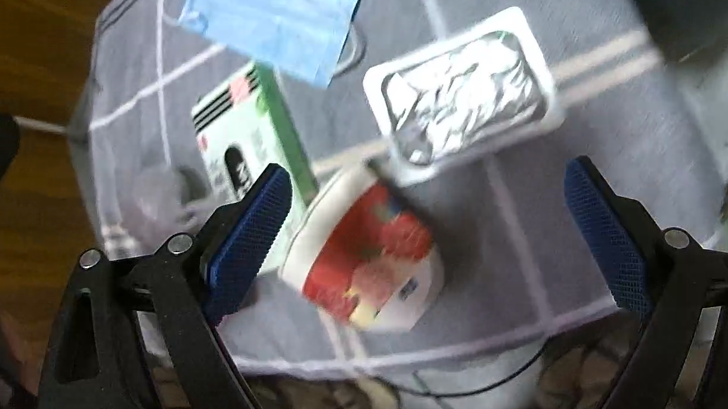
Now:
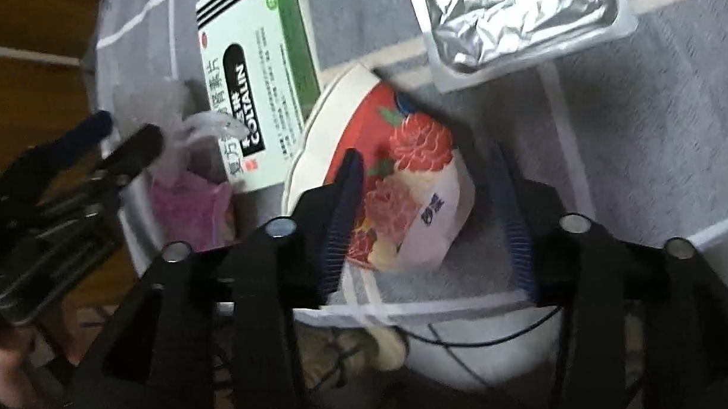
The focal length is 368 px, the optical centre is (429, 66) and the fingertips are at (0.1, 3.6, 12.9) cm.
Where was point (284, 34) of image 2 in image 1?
[277, 137]
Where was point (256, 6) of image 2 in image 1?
[248, 112]
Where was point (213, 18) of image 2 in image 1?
[210, 122]
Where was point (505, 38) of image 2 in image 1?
[451, 138]
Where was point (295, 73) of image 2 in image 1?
[292, 169]
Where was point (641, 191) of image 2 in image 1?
[579, 253]
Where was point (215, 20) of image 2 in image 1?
[212, 124]
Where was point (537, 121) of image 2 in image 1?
[483, 204]
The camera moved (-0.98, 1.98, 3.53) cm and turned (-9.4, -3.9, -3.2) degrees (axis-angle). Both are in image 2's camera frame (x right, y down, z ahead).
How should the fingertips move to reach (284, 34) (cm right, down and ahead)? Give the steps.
In image 1: (277, 137)
Lens distortion: too large to triangulate
Depth by eye ≈ 18.1 cm
Right of the camera ≈ -7.6 cm
Down from the camera ≈ -1.7 cm
From the fingertips = (right, down, depth) − fingertips = (-7.6, -1.7, 18.1) − (0.1, 3.6, 12.9) = (-7.7, -5.3, 5.2) cm
If I closed now, would that point be between the fingertips? no
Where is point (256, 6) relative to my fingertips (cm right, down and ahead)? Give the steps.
In image 1: (248, 112)
Lens distortion: too large to triangulate
Depth by eye ≈ 18.9 cm
Right of the camera ≈ -9.7 cm
Down from the camera ≈ -3.4 cm
From the fingertips = (right, down, depth) − fingertips = (-9.7, -3.4, 18.9) − (0.1, 3.6, 12.9) = (-9.8, -7.0, 6.0) cm
If I closed now, would that point be between the fingertips? no
